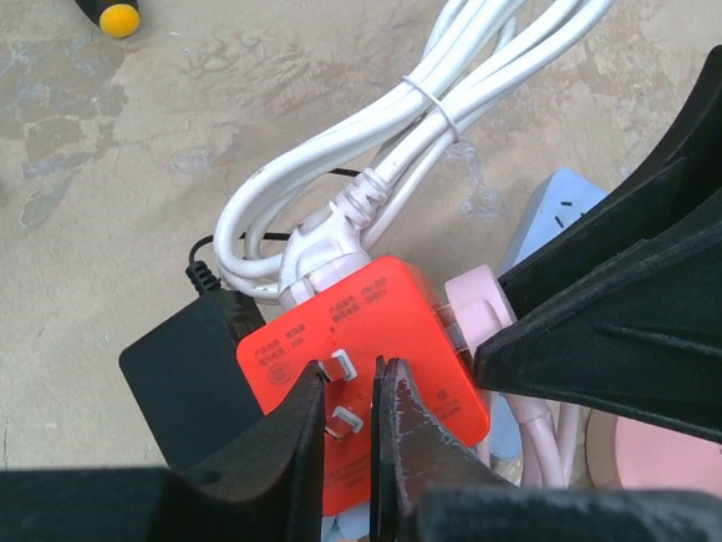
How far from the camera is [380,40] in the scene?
34.9 cm

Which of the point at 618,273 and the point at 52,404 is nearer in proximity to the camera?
the point at 618,273

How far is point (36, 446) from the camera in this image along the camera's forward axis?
0.815 ft

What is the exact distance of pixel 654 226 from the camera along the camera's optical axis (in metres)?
0.167

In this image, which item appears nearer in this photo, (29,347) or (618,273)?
(618,273)

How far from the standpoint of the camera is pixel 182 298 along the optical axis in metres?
0.280

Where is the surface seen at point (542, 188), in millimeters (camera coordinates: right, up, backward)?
(113, 51, -326)

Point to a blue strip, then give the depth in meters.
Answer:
(557,206), 0.315 meters

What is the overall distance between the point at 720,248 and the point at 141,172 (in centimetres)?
26.9

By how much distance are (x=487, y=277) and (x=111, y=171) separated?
221mm

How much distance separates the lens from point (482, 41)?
18.4 cm

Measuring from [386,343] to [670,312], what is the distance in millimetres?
76

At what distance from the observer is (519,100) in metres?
0.360

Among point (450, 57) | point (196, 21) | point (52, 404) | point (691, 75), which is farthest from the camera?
point (691, 75)

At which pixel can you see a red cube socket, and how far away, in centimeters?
[376,319], 15.5 centimeters

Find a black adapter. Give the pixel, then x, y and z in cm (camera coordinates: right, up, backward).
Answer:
(183, 375), at (-5.8, -3.4, -17.9)

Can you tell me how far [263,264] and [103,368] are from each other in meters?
0.130

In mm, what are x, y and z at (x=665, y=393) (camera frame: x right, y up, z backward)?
(83, -33, -141)

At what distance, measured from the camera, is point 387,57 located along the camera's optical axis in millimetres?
347

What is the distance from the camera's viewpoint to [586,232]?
0.556 feet
